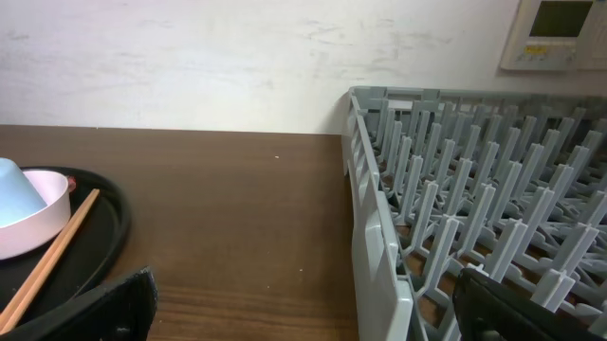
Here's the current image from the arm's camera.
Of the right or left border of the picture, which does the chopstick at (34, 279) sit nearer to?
Left
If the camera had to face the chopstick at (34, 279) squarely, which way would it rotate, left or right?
Left
